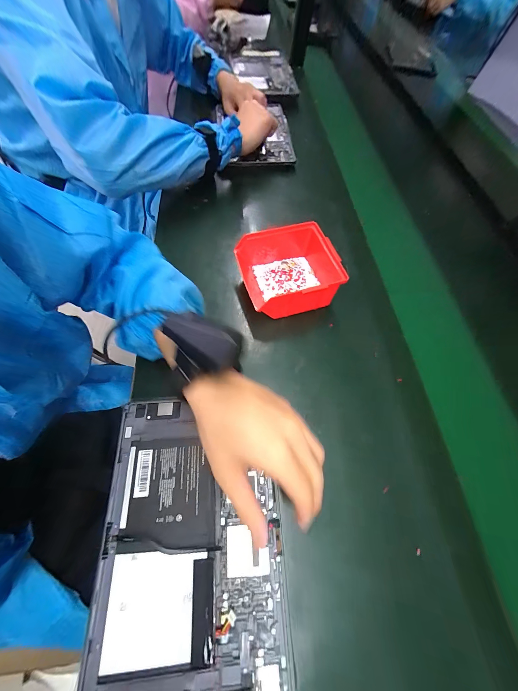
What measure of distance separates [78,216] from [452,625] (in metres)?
0.530

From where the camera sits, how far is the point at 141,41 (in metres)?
0.506

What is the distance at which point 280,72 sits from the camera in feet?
2.275

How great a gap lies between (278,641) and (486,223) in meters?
1.356

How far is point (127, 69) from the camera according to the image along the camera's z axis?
0.440m

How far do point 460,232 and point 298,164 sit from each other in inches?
36.29

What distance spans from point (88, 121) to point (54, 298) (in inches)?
10.90

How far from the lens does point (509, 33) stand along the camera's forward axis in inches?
19.70

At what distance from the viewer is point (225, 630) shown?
0.204 meters

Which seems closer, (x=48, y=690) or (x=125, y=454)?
(x=125, y=454)

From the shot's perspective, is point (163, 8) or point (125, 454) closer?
point (125, 454)

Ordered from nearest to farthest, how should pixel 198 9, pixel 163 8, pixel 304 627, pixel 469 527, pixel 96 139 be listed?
pixel 304 627
pixel 469 527
pixel 96 139
pixel 163 8
pixel 198 9

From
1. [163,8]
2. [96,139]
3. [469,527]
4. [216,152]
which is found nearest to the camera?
[469,527]

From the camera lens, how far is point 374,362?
35.1cm

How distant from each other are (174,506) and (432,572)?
27.7 cm

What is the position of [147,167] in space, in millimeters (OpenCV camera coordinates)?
(-177, -281, 377)

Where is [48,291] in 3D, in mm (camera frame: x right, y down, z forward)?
(-201, -51, 229)

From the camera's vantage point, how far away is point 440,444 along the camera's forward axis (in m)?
0.286

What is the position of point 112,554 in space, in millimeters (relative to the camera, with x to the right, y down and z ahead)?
(-135, 194, 220)

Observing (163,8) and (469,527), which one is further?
(163,8)

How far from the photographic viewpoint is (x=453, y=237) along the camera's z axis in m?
1.046

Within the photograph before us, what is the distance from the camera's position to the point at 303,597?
241 millimetres

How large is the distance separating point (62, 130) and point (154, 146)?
0.118 meters
